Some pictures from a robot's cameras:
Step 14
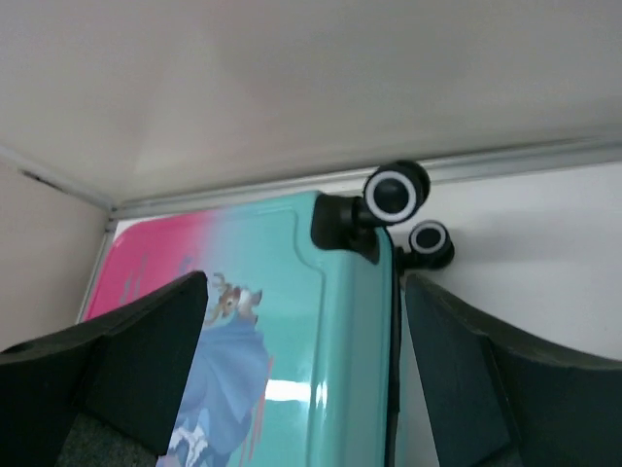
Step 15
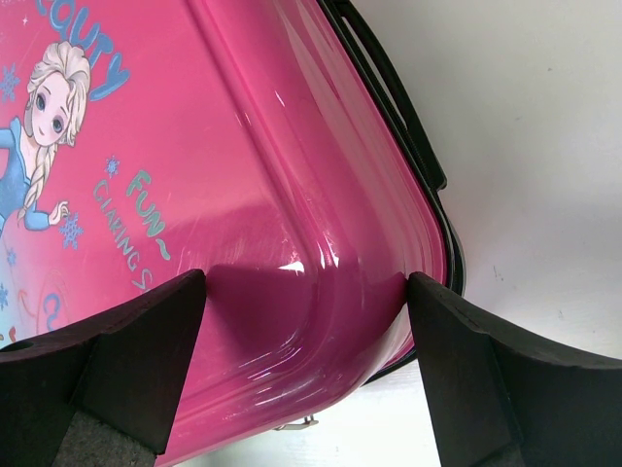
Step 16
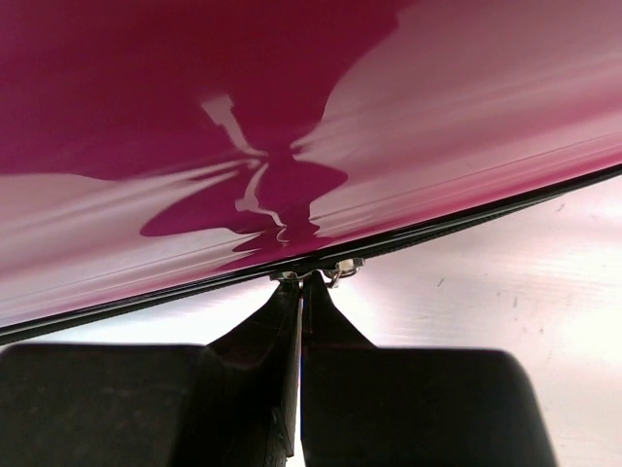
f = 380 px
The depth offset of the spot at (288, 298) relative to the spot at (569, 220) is -12 centimetres.
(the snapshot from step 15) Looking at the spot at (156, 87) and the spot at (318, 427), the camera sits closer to the spot at (156, 87).
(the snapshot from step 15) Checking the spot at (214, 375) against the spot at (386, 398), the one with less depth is the spot at (214, 375).
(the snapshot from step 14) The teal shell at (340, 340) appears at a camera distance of 32 centimetres.
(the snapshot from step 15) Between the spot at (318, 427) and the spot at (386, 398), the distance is 9 centimetres.
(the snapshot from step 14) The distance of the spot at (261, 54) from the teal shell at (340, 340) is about 34 centimetres.
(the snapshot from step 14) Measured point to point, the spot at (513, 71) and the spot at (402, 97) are 13 centimetres apart.
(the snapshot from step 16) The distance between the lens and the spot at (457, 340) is 24 centimetres.
